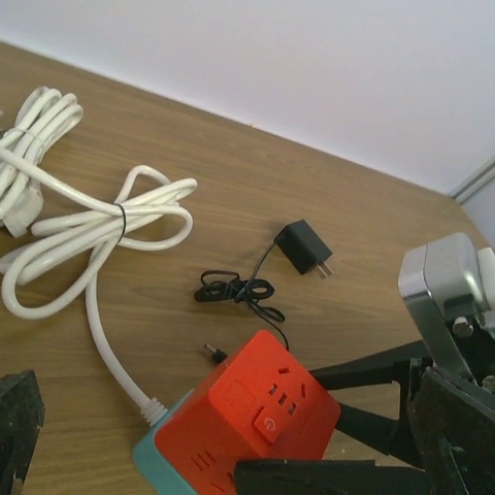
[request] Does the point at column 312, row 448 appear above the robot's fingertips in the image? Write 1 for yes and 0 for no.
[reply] 0.
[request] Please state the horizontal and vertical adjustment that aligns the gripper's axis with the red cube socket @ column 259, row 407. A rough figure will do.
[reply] Go 1 in to the right and 3 in down.
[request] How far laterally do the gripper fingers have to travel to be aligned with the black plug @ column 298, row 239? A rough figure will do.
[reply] About 3 in to the right, I think.
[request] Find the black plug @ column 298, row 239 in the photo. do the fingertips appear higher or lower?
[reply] In the photo, the fingertips appear lower than the black plug @ column 298, row 239.
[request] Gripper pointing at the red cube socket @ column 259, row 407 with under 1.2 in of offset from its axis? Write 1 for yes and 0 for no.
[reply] 0
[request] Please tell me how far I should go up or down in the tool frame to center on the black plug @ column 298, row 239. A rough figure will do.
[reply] For the arm to point straight at the black plug @ column 298, row 239, its up/down shift in gripper coordinates is 4 in down.
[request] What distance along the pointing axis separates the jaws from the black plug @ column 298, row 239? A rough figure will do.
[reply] 12 in.
